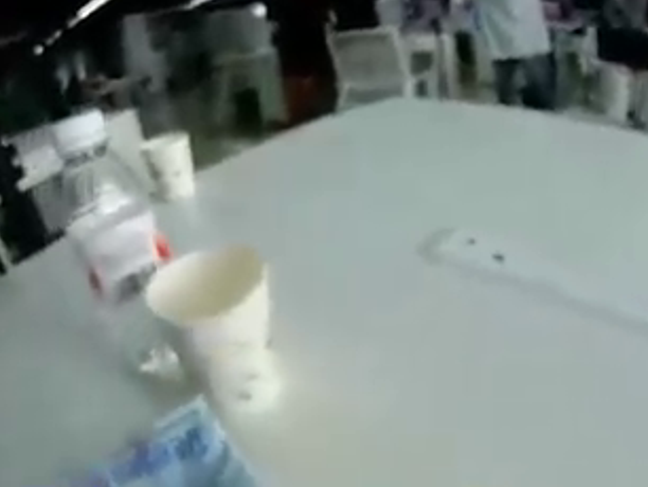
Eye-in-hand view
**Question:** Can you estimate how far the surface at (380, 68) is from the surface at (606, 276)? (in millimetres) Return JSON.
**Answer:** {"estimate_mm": 2470}

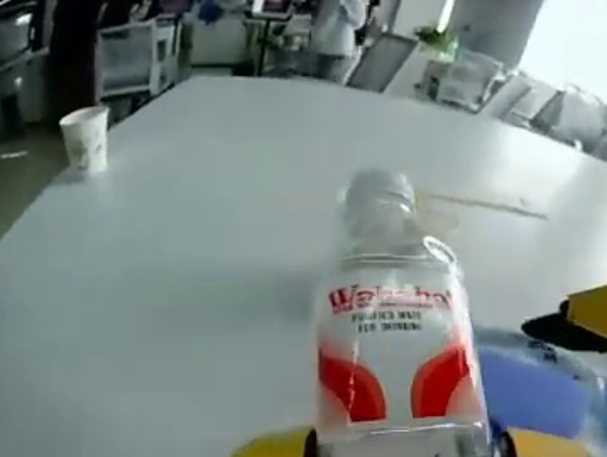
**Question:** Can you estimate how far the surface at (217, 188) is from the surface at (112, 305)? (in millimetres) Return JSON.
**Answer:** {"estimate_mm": 195}

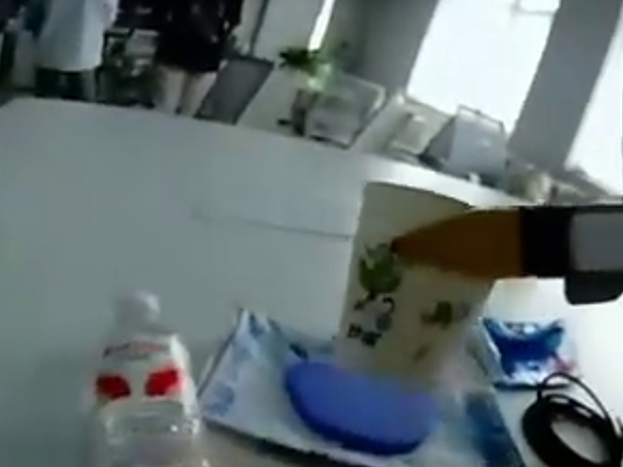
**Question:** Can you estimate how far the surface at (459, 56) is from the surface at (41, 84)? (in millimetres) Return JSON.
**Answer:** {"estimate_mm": 3423}

